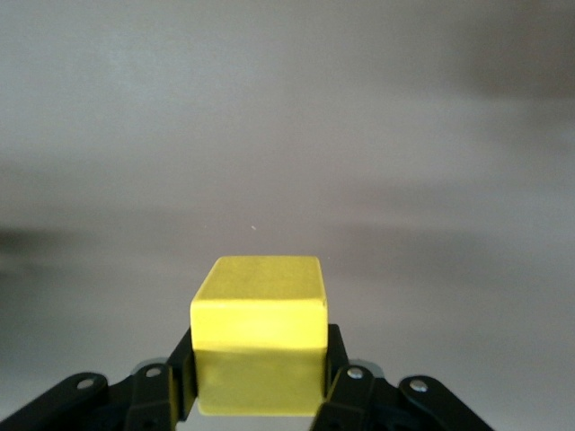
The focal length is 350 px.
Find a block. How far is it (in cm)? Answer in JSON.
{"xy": [258, 309], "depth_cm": 12.4}
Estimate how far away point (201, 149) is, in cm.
41.1
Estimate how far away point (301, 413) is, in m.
0.131
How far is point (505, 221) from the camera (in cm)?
41.3
